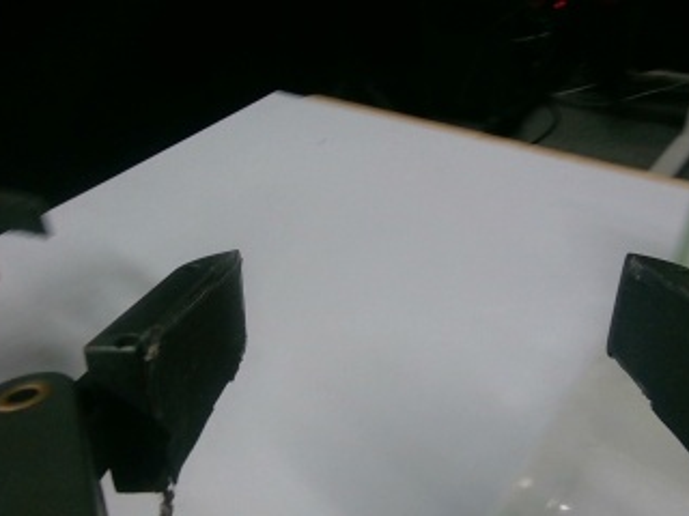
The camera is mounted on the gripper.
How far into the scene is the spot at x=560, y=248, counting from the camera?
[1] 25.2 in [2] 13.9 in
2
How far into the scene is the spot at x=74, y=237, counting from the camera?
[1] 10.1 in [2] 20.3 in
2
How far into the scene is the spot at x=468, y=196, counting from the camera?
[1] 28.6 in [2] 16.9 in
2
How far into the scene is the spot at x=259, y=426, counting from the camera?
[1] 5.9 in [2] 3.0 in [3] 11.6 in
3
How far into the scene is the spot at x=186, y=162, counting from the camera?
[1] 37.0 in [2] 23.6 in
2
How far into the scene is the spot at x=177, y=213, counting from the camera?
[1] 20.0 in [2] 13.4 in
1
